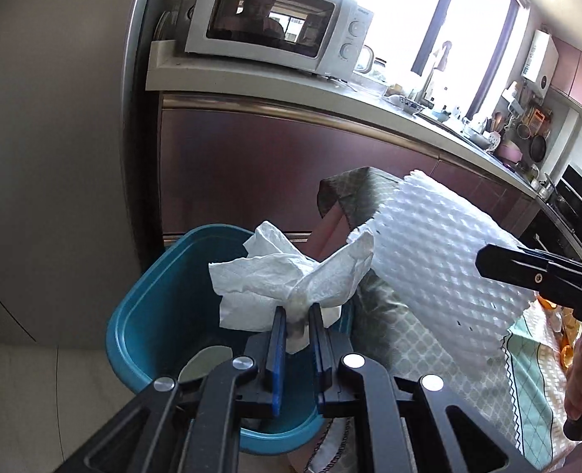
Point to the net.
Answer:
(431, 257)

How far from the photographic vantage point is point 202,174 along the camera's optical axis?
0.477m

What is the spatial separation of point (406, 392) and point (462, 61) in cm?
192.7

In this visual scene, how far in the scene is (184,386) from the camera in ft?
0.220

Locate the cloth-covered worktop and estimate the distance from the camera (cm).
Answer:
(439, 366), 15.6 cm

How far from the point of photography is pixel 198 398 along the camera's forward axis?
0.205 feet

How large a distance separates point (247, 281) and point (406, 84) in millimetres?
1217

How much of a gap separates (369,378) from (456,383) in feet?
0.495

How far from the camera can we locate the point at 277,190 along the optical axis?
0.562m

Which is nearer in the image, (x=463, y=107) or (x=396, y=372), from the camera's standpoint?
(x=396, y=372)

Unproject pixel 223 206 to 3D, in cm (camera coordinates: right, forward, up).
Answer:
(-14.7, 54.9, 6.6)

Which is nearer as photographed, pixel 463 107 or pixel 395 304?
pixel 395 304

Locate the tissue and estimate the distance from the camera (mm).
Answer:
[289, 278], 126 mm

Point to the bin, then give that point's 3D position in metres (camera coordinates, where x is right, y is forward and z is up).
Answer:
[147, 312], at (-0.137, 0.209, -0.070)

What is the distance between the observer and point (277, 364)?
3.09 inches

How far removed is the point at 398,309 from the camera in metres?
0.188

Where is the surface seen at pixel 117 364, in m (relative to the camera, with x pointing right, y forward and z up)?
(-0.128, 0.140, -0.092)

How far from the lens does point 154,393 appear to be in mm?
58

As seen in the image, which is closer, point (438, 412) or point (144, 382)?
point (438, 412)

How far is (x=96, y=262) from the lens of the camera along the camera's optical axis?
15.99 inches

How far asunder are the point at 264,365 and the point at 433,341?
0.161 meters
